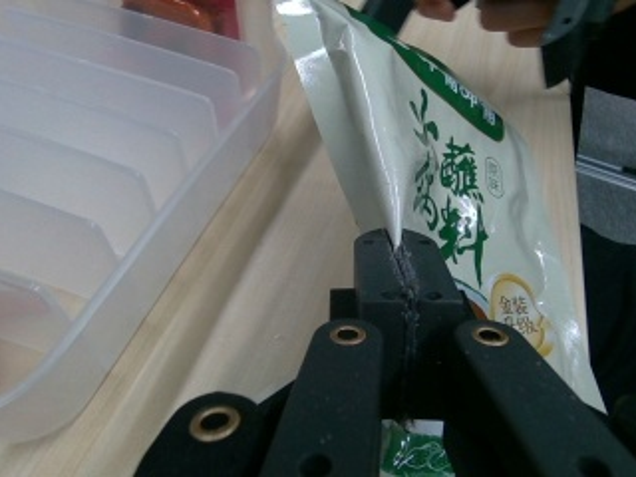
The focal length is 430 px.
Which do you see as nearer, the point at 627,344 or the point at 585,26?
the point at 585,26

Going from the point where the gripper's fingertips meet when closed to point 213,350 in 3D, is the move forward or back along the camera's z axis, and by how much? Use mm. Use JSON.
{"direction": "forward", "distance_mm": 76}

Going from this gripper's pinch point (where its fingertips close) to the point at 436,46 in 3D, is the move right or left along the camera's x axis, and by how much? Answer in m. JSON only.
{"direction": "right", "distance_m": 0.083}

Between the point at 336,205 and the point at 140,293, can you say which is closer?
the point at 140,293

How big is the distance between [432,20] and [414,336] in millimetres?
394

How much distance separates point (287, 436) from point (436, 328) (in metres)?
0.035

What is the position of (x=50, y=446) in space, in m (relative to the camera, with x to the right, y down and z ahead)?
(-0.096, 0.075, 0.163)

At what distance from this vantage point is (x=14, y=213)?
0.165 metres

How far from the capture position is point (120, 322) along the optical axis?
0.547 feet

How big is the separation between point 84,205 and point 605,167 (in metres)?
1.464

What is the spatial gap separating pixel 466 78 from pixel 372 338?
323 millimetres

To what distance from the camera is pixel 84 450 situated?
0.162 m

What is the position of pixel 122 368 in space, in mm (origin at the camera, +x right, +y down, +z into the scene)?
(-79, 53, 182)

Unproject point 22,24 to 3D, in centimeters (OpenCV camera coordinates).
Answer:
(-15.5, -11.3, 24.0)

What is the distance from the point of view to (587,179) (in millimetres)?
1265

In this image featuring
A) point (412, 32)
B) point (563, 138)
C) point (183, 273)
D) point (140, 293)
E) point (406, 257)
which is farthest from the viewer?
point (412, 32)

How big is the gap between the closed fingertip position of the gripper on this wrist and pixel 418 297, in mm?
35

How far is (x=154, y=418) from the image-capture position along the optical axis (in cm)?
17.0

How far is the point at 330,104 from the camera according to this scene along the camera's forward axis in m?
0.110

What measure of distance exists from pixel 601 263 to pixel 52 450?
35.6cm

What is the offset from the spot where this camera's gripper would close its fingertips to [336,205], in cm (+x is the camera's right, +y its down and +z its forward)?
(-0.8, -2.6, 12.9)

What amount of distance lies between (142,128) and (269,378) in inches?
6.30

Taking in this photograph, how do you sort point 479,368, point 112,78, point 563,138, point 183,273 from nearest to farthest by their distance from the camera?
point 479,368
point 183,273
point 112,78
point 563,138

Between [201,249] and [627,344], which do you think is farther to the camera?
[627,344]

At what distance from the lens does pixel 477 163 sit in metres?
0.164

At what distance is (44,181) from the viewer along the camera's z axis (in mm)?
236

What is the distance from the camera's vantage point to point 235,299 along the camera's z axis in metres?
0.204
